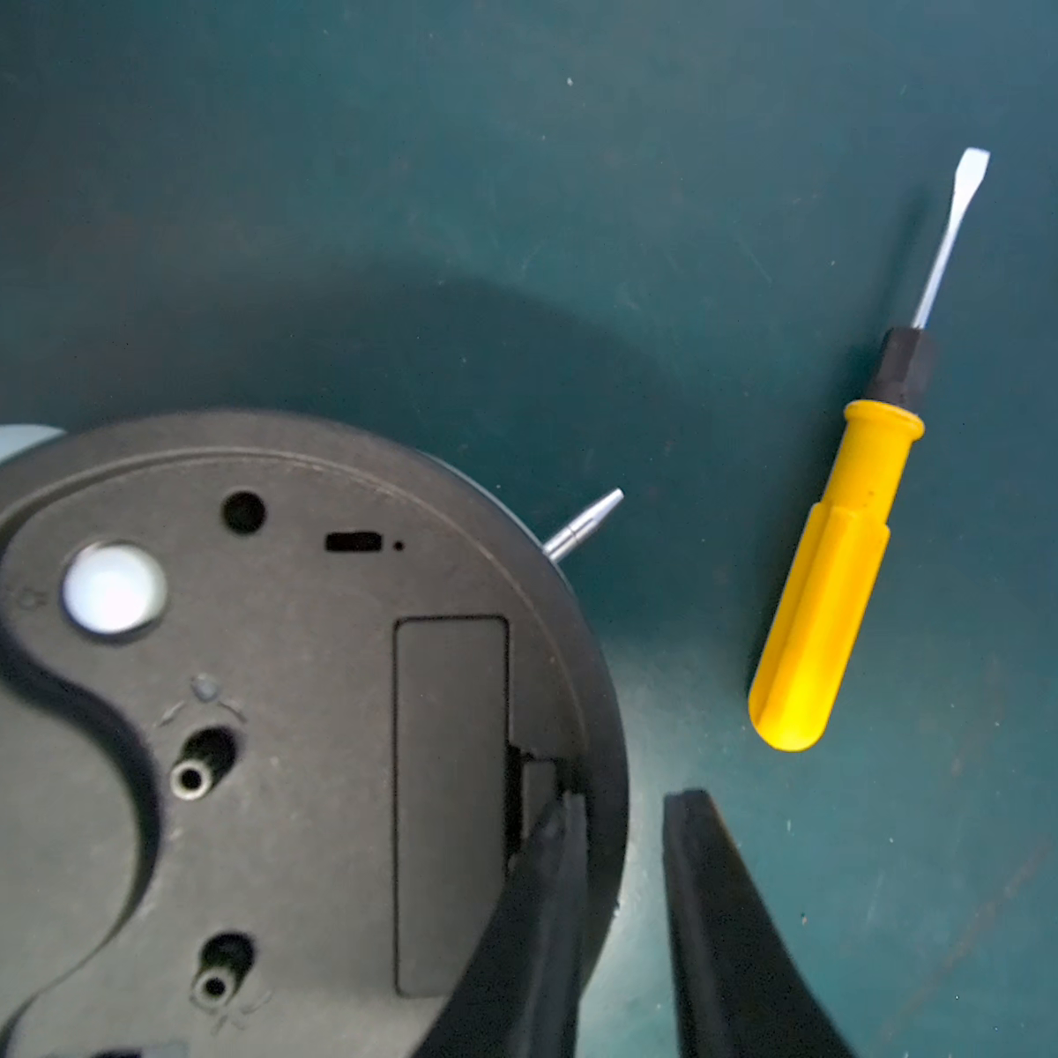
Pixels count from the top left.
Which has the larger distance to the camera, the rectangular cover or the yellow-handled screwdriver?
yellow-handled screwdriver
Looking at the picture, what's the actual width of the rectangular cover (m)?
0.018
